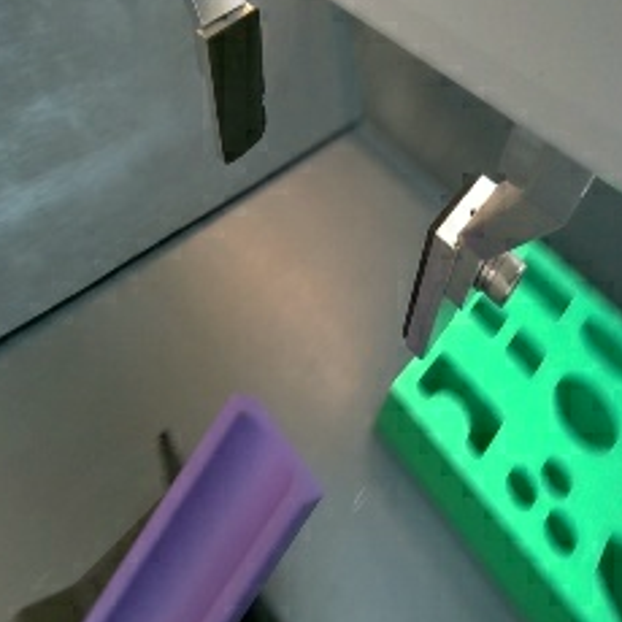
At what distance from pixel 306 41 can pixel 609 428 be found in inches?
17.82

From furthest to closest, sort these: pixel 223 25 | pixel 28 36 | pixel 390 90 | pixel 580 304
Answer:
1. pixel 390 90
2. pixel 580 304
3. pixel 28 36
4. pixel 223 25

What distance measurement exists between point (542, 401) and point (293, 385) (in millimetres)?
208

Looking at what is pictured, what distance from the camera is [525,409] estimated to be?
343mm

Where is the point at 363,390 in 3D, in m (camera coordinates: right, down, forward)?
(0.048, 0.054, 0.385)

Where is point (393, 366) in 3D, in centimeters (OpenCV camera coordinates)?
(7.8, 3.9, 40.3)

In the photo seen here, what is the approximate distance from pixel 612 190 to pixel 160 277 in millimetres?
458

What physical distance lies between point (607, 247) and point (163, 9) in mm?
498

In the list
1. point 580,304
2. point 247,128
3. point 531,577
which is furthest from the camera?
point 580,304

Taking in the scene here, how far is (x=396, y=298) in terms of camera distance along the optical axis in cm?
44.4

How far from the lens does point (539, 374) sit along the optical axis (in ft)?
1.192

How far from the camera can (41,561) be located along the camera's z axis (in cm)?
27.8

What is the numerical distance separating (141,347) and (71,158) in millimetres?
144

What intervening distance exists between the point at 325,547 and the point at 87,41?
39.0 centimetres

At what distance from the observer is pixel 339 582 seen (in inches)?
12.00

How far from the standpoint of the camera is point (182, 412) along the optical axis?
0.345 m

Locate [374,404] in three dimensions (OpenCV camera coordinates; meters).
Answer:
(0.057, 0.063, 0.380)

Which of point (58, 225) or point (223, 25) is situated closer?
point (223, 25)

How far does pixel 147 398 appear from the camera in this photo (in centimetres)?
34.5

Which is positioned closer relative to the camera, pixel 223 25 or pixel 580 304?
pixel 223 25

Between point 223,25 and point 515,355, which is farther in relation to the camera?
point 515,355

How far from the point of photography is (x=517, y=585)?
30.6cm

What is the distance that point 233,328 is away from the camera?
0.391 meters
